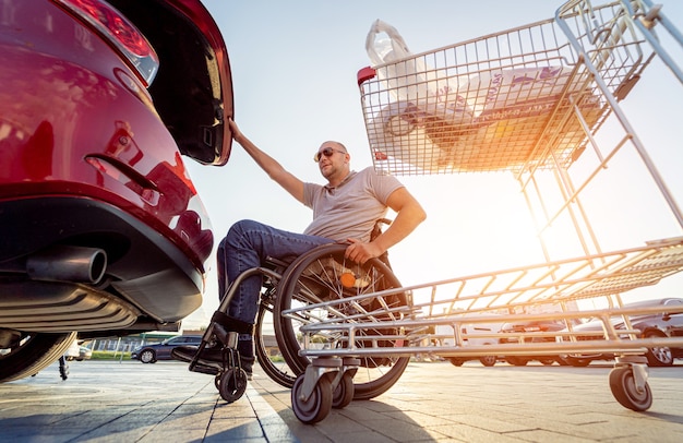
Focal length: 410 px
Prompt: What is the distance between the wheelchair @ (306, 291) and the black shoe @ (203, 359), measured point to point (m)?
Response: 0.464

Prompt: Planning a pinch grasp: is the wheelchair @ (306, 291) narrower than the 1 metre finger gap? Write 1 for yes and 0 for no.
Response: 1

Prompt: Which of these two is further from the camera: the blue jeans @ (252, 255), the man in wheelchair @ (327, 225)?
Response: man in wheelchair

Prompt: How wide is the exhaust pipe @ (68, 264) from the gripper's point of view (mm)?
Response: 80

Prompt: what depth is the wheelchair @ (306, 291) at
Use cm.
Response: 169.8

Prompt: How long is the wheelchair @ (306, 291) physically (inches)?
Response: 36.5

